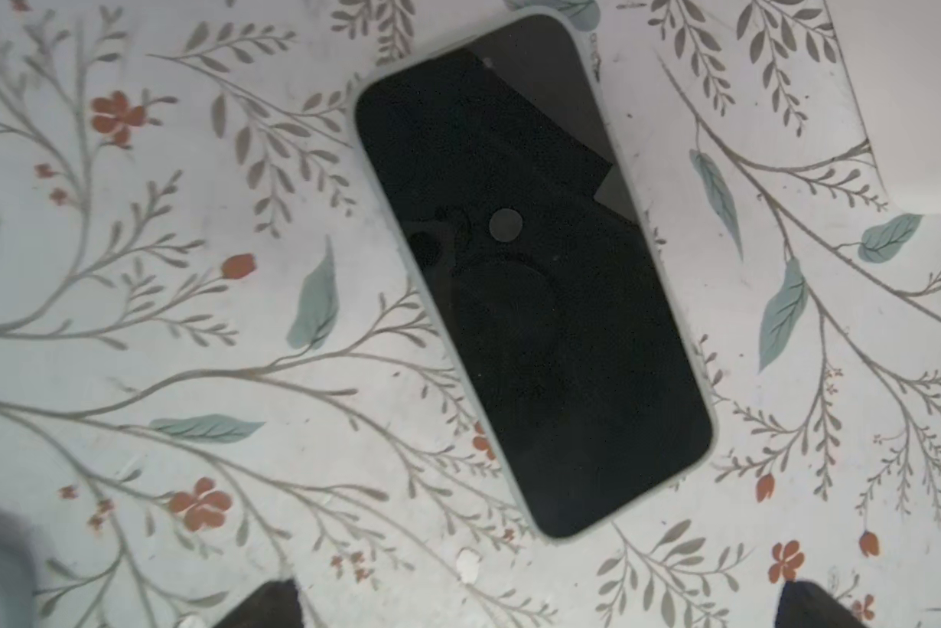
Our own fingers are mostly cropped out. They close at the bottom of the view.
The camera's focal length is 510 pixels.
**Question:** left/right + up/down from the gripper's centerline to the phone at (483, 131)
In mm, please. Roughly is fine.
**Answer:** left 19 / up 65

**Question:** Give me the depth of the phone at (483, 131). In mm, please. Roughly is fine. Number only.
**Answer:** 152

